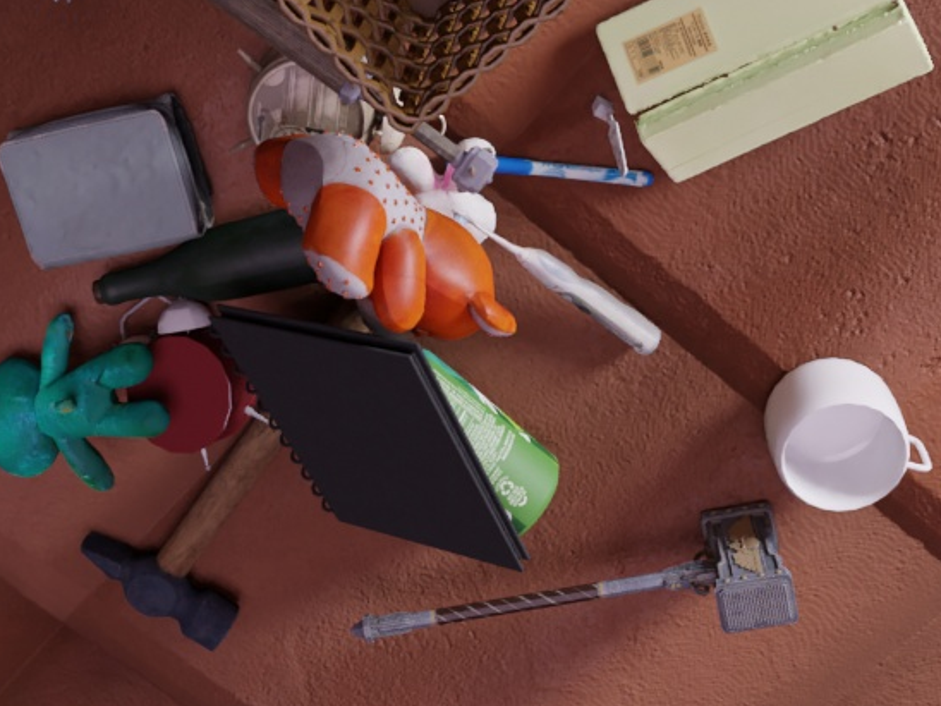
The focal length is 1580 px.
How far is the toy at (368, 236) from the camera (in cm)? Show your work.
Opposite edges: (260, 142), (496, 336)
Actual size parallel to the image plane ~ 19.2 cm
Size in pixels = sqrt((496 - 260)**2 + (336 - 142)**2) = 306 px
Distance = focal length * actual size / size in pixels = 1580 * 19.2 / 306 = 99.1 cm
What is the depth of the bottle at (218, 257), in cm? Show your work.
Opposite edges: (92, 293), (302, 245)
Actual size parallel to the image plane ~ 14.9 cm
Size in pixels = sqrt((302 - 92)**2 + (293 - 245)**2) = 215 px
Distance = focal length * actual size / size in pixels = 1580 * 14.9 / 215 = 109.5 cm
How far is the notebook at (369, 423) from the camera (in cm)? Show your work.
Opposite edges: (214, 316), (521, 567)
Actual size parallel to the image plane ~ 26.5 cm
Size in pixels = sqrt((521 - 214)**2 + (567 - 316)**2) = 397 px
Distance = focal length * actual size / size in pixels = 1580 * 26.5 / 397 = 105.5 cm
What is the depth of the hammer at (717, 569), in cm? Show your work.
Opposite edges: (353, 632), (783, 561)
Actual size parallel to the image plane ~ 31.9 cm
Size in pixels = sqrt((783 - 353)**2 + (632 - 561)**2) = 436 px
Distance = focal length * actual size / size in pixels = 1580 * 31.9 / 436 = 115.6 cm
